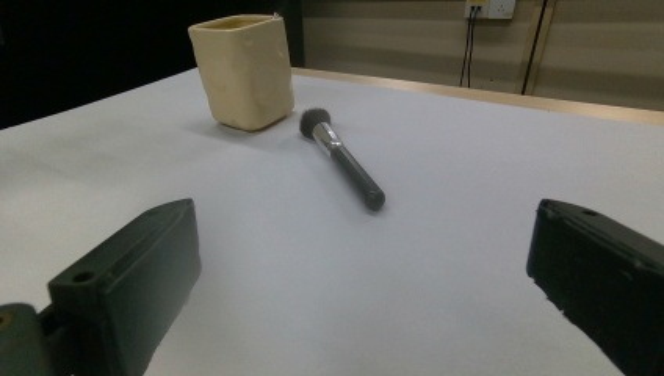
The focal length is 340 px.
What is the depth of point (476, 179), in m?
0.277
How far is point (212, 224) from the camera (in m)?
0.255
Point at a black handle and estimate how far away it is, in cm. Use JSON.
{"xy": [371, 193], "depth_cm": 24.9}
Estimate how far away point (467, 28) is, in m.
1.338
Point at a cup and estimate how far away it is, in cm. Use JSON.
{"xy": [238, 43], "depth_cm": 32.7}
